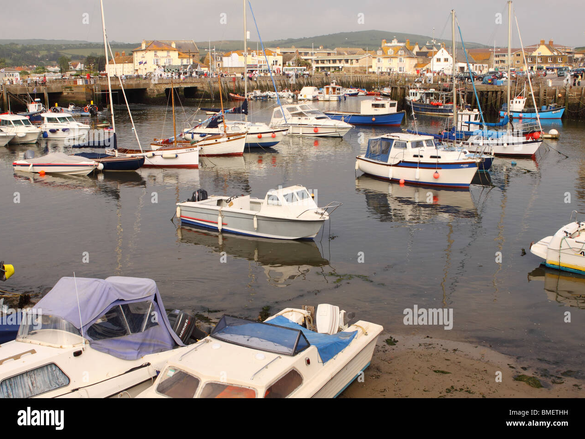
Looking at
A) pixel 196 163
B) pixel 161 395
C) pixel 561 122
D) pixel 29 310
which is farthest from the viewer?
pixel 561 122

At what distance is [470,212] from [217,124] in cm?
2367

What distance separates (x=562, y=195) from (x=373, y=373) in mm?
19814

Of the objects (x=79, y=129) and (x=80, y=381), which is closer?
(x=80, y=381)

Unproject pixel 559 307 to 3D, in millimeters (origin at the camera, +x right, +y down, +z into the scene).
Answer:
(7036, 2315, 13974)

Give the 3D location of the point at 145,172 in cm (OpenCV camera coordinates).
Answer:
(-902, -285, 3250)

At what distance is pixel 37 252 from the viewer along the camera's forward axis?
59.7 ft

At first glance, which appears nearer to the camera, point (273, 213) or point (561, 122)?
point (273, 213)

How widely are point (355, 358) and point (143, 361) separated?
371 cm

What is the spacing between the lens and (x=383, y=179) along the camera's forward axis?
96.3 ft

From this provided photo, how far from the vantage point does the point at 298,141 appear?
1783 inches

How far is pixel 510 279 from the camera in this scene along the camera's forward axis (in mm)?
15724

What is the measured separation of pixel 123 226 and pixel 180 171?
11915 mm

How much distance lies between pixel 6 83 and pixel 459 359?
74.7 metres

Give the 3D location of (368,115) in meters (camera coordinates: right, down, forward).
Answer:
(8.09, -11.09, 56.34)

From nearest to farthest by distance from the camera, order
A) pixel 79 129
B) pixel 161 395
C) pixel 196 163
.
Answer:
pixel 161 395 → pixel 196 163 → pixel 79 129

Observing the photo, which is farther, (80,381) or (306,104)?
(306,104)

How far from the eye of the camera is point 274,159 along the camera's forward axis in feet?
122

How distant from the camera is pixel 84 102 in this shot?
69324mm

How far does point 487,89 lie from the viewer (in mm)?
69239

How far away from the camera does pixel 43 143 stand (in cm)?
4470

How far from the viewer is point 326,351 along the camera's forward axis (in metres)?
9.00

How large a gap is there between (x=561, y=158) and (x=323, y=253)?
25422 mm
